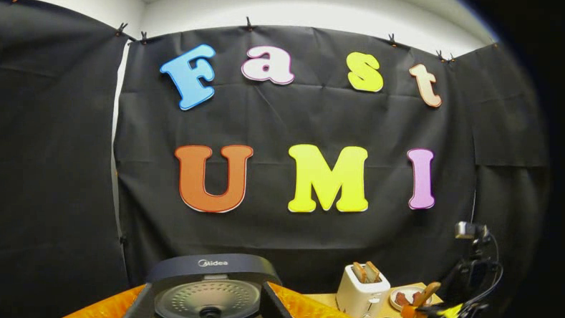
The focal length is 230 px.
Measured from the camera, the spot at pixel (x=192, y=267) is 23.0 centimeters away.
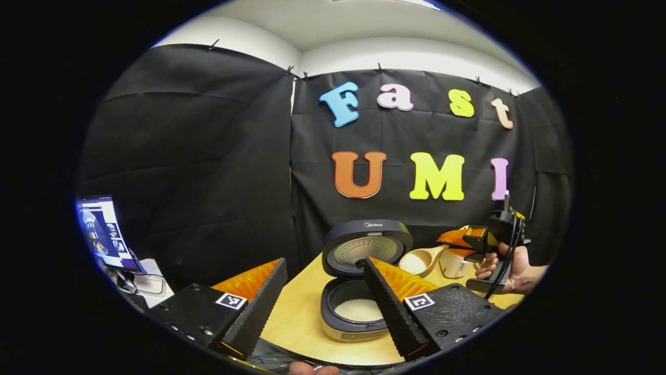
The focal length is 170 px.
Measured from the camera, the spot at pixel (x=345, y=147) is 95.7 centimeters away.
